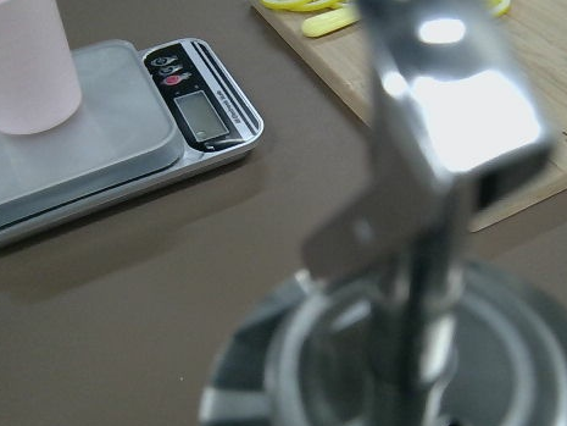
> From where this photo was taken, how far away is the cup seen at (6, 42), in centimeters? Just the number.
30.7
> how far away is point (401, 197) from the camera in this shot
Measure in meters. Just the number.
0.090
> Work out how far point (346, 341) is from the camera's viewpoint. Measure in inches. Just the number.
5.3
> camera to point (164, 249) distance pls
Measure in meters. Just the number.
0.334
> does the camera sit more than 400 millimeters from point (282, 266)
No
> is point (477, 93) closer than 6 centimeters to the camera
No
